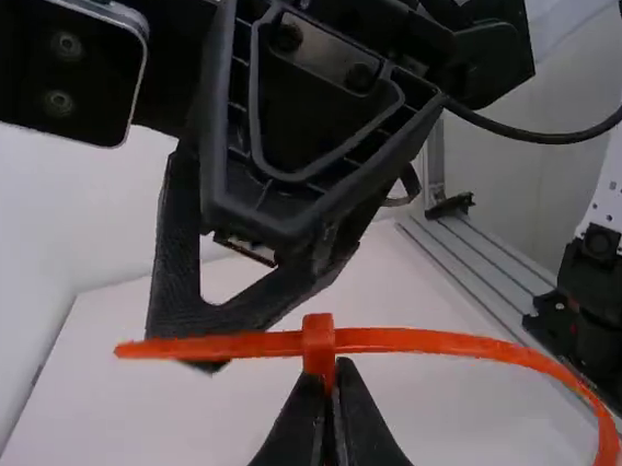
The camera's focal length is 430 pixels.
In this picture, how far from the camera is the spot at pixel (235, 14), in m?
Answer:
about 0.109 m
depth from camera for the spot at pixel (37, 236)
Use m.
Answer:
about 0.813 m
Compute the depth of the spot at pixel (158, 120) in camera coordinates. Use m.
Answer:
about 0.165 m
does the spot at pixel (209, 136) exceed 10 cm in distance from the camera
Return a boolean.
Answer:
false
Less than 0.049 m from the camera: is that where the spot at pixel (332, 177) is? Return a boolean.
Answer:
false
